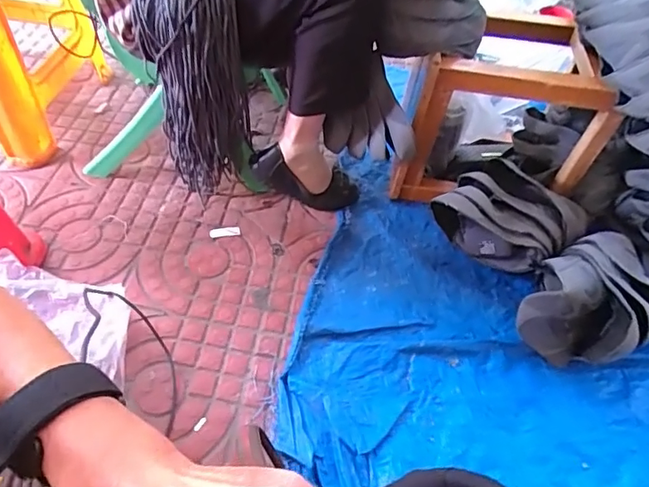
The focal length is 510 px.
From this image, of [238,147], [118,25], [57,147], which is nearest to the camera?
[118,25]

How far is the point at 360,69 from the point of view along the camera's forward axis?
0.799m

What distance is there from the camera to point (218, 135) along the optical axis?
2.878 feet

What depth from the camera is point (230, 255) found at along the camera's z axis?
916 millimetres

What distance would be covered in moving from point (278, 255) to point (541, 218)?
445 millimetres

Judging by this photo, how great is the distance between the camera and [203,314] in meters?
0.838

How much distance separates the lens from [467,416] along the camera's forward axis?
30.66 inches

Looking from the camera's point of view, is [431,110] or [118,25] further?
[431,110]

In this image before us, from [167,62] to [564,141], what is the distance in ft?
2.268

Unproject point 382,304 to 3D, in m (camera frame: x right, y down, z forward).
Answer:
(0.095, 0.101, 0.893)

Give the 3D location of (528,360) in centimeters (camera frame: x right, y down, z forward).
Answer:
(31.7, 18.2, 85.0)

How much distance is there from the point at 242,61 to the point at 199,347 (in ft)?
1.522

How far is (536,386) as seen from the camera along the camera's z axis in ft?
2.719

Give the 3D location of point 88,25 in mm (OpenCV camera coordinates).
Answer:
(-528, -486, 1081)

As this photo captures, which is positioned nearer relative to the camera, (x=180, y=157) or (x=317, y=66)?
(x=317, y=66)

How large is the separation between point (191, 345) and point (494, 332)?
0.489 meters

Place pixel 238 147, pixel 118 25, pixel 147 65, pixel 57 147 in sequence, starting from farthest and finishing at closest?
pixel 57 147 > pixel 238 147 > pixel 147 65 > pixel 118 25

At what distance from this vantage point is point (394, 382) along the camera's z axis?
801mm

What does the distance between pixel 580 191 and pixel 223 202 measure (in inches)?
26.55

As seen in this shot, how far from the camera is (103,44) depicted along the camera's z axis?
3.537 ft

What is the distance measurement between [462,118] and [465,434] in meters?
0.537

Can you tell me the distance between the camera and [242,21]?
74.1 cm

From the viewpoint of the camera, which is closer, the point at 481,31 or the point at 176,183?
the point at 481,31
